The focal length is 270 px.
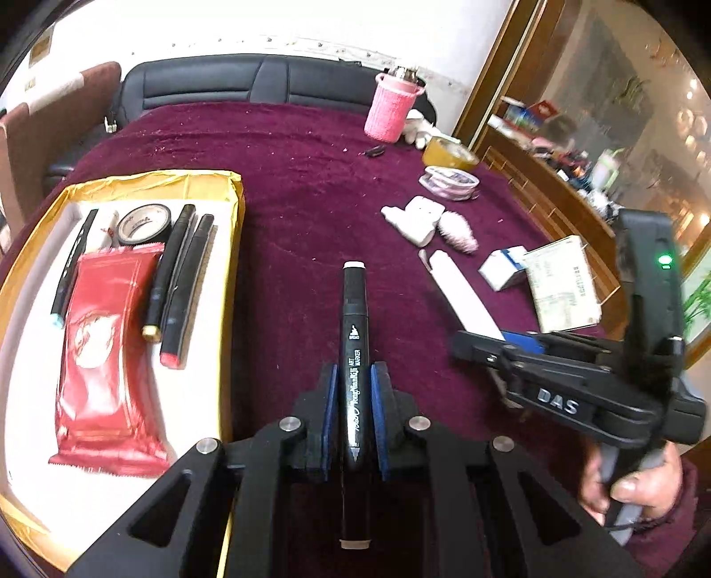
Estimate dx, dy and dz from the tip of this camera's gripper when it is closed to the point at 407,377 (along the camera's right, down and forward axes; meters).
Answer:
(0.038, 0.022, 0.059)

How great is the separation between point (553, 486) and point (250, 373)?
16.5 centimetres

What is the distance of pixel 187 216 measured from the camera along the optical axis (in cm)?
20.4

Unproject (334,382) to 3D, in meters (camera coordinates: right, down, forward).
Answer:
(-0.008, 0.033, 0.105)

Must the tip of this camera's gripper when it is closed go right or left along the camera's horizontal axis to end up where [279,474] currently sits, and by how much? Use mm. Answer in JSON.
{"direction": "left", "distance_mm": 18}

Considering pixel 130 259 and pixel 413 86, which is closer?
pixel 130 259

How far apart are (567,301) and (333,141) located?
432 mm

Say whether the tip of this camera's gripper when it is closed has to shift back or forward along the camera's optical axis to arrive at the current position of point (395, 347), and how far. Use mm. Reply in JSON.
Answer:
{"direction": "forward", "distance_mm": 72}

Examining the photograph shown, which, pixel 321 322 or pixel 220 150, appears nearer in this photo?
pixel 321 322

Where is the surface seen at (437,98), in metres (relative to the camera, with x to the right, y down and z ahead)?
(0.556, -1.338, 1.406)

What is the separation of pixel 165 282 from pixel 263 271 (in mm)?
81

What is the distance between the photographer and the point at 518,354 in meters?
0.12

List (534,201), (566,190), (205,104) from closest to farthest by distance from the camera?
(205,104)
(566,190)
(534,201)

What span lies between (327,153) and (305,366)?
346 mm

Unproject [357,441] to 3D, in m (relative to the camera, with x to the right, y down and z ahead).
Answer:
(0.001, 0.053, 0.093)

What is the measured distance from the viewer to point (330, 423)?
8.0 cm

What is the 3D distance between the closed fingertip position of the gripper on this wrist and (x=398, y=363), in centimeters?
7.3

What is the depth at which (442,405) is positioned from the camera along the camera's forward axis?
0.18 meters

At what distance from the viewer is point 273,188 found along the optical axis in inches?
11.34

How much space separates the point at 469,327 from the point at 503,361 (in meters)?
0.06

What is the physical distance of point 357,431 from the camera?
9.6 centimetres

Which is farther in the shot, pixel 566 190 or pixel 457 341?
pixel 566 190

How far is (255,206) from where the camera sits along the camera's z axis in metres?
0.26

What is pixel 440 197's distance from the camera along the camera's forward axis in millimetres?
396

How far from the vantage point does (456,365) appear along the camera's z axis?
0.21 m

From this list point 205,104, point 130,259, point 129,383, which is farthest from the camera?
point 205,104

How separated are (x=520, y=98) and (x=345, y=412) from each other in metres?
1.69
